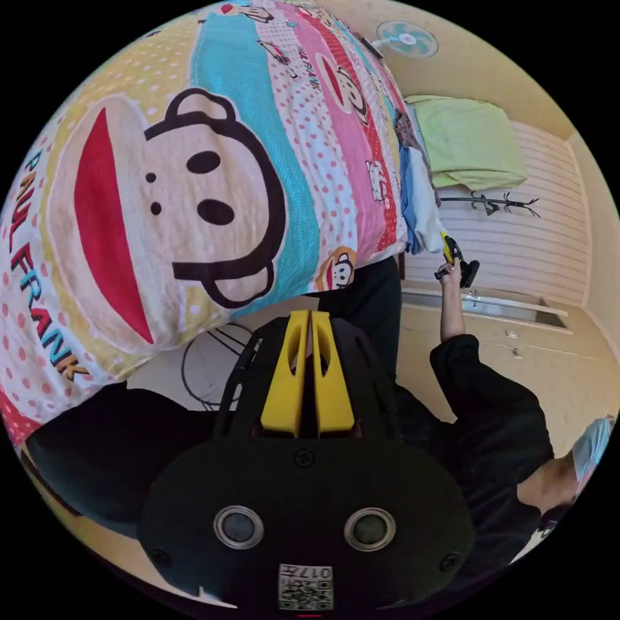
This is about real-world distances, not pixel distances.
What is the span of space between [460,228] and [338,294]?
212.3cm

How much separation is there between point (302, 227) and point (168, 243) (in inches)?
4.62

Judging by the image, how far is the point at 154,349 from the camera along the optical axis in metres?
0.10

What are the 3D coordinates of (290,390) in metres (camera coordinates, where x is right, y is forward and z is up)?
(-0.009, 0.073, -0.031)

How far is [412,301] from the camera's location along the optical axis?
5.303ft

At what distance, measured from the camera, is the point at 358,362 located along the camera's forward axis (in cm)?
8.6

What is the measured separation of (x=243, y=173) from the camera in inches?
4.18

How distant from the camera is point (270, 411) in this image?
0.213ft

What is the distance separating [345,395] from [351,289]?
40.5cm

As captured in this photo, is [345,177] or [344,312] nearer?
[345,177]

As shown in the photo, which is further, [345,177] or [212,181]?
[345,177]

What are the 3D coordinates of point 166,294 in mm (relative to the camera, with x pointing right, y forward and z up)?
(-92, 92, 13)

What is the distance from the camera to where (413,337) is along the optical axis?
3.793ft

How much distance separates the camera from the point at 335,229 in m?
0.20

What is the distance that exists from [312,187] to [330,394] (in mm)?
186

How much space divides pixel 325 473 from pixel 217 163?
0.17m

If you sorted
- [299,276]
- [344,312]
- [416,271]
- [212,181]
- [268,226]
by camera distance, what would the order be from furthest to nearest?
[416,271], [344,312], [299,276], [268,226], [212,181]

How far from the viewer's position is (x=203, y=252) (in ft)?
0.34

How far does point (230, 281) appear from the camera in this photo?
0.13 meters

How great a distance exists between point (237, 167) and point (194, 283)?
0.09 m

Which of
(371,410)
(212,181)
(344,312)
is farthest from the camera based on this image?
(344,312)

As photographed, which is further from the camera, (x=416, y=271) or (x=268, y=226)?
(x=416, y=271)

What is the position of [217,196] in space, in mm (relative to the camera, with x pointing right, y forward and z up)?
(-64, 98, 81)
